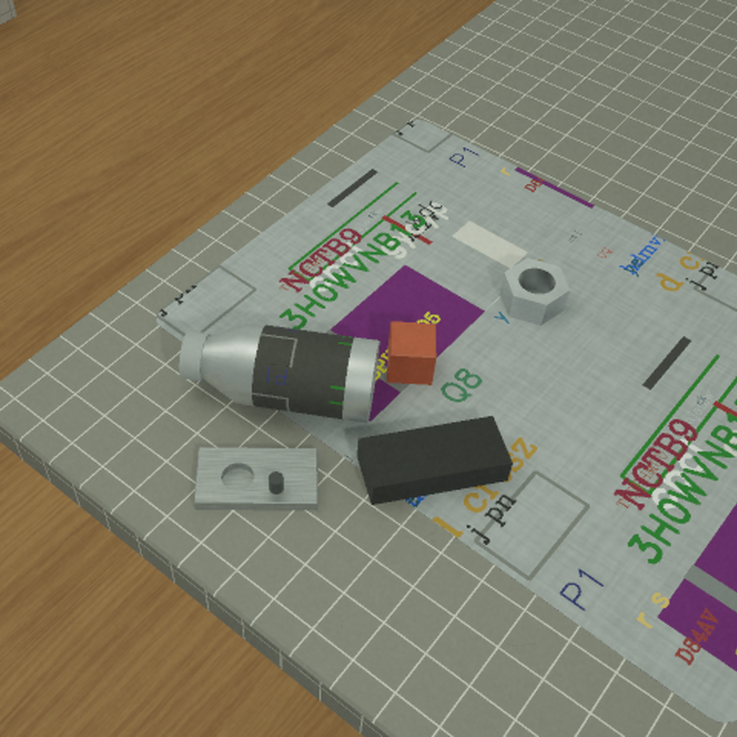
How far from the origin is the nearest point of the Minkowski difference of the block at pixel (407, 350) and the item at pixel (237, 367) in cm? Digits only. 0.7
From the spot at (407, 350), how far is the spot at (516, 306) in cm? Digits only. 9.5
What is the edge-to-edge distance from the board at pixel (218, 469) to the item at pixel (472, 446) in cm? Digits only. 2.4
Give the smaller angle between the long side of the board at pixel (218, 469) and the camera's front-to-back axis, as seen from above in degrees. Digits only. 84
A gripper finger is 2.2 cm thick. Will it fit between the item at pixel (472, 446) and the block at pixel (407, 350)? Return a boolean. true
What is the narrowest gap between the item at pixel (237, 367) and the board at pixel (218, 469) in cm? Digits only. 2.0
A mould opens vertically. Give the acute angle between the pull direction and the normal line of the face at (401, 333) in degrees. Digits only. 0
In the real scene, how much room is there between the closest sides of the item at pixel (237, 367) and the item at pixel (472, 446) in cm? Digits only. 1.2
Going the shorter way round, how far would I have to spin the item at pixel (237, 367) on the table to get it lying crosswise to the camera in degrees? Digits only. 8
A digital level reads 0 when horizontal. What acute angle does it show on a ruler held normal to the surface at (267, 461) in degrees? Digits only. 90
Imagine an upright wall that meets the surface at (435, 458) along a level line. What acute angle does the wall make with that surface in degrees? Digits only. 90
